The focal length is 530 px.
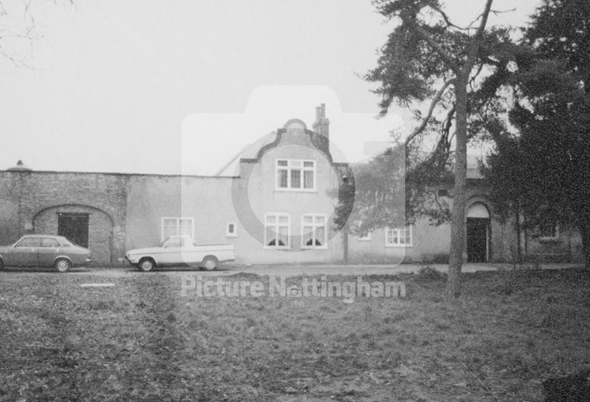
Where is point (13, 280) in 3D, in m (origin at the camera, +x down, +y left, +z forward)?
(2.60, 9.29, 17.43)

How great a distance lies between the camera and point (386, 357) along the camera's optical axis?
310 inches

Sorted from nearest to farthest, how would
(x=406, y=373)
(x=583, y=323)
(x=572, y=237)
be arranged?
(x=406, y=373) < (x=583, y=323) < (x=572, y=237)

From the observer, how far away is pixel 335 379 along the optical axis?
6.77 m

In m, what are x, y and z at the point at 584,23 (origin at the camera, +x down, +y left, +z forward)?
(-6.39, -10.44, 18.98)

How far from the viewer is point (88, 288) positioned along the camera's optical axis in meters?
15.9

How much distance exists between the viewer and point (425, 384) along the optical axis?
656cm

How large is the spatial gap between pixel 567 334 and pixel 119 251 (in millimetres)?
21823

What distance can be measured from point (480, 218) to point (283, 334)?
77.0 feet

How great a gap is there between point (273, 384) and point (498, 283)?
13871 mm

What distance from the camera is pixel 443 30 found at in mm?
15583

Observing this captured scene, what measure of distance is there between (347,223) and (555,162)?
8093mm

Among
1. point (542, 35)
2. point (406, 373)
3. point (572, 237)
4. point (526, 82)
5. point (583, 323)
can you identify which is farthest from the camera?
point (572, 237)

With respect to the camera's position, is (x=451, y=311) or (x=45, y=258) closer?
(x=451, y=311)

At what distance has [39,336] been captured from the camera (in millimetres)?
8281

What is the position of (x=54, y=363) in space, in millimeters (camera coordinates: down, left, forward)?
(2056, 3051, 6724)

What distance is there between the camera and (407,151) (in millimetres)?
17477

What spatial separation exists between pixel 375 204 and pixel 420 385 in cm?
1162

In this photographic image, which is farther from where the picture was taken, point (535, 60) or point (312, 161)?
point (312, 161)

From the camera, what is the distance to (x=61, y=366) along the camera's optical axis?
6.60 metres

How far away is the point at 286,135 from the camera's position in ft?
94.8

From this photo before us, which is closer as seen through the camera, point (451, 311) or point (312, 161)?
point (451, 311)

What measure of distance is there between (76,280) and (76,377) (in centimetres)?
1304
